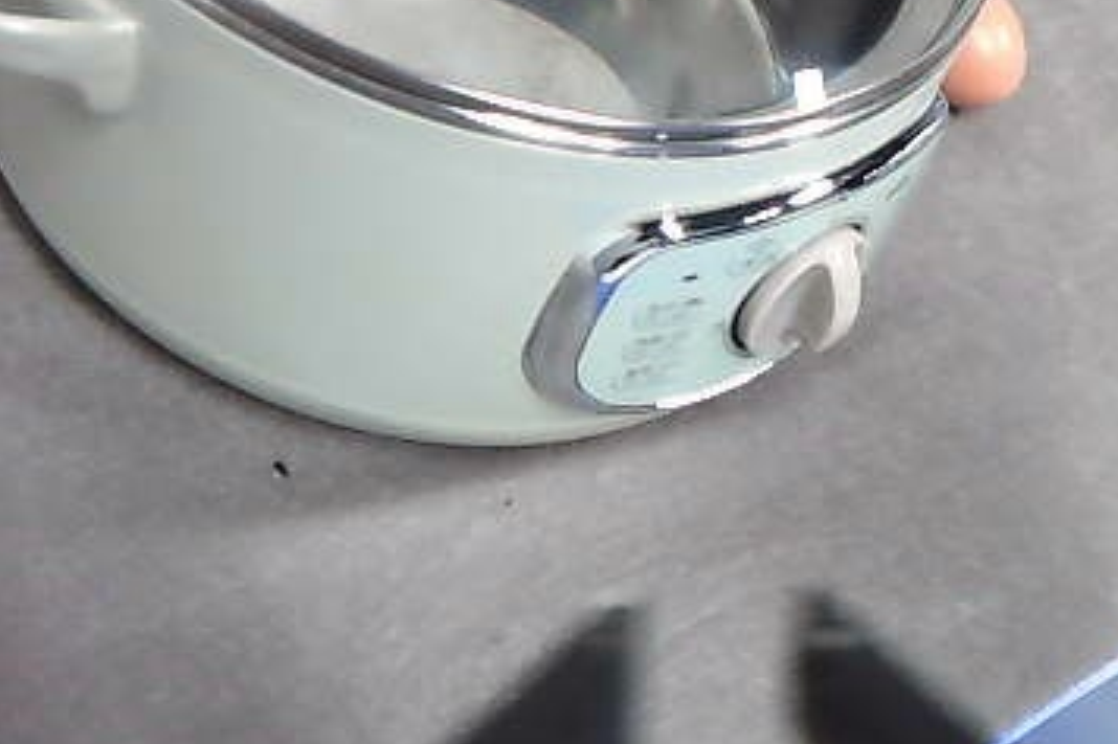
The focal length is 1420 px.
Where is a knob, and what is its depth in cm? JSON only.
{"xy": [799, 306], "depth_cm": 33.5}
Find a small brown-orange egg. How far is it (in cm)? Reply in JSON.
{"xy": [987, 70], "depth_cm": 52.6}
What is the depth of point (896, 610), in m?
0.40
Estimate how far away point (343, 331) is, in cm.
31.6
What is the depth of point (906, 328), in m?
0.46
